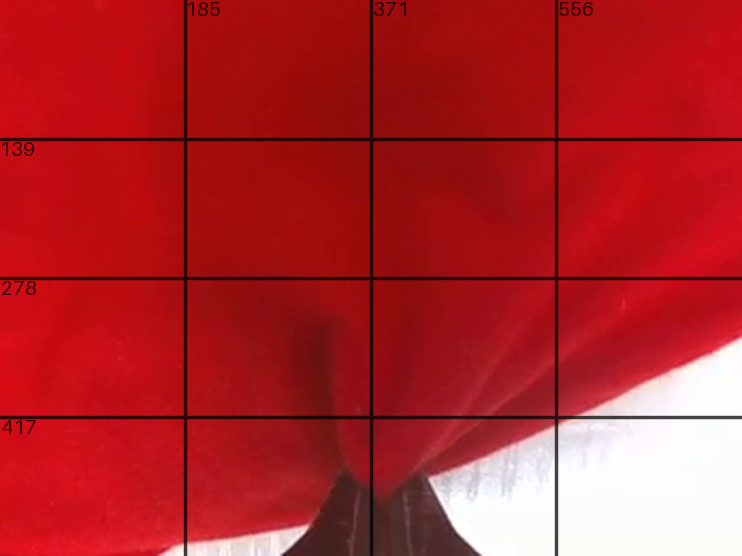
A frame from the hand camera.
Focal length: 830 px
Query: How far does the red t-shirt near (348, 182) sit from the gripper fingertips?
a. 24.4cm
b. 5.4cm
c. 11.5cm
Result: b
